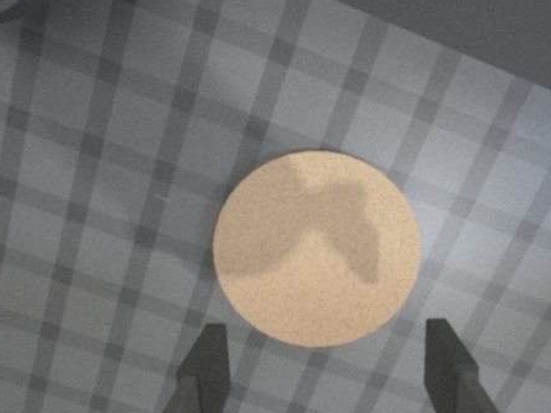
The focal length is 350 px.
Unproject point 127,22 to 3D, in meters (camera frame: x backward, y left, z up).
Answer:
(-0.162, 0.064, 0.081)

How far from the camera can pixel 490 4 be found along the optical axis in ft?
0.456

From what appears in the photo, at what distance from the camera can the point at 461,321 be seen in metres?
0.172

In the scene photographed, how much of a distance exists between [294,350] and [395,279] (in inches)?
2.67

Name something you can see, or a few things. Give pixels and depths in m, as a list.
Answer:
- coaster (316,248): 0.170 m

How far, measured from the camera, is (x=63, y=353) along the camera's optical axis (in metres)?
0.207

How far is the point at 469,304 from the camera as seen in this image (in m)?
0.170

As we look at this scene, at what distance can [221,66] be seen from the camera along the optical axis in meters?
0.160

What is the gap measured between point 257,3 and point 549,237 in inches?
6.95

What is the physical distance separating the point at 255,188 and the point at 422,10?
0.354 ft

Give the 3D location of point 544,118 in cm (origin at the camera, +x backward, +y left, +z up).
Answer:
(-14.5, -12.3, 4.0)

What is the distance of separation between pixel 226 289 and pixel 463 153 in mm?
134

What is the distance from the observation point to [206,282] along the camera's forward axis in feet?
0.610

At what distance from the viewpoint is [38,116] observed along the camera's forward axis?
17.7cm

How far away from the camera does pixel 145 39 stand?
0.533ft
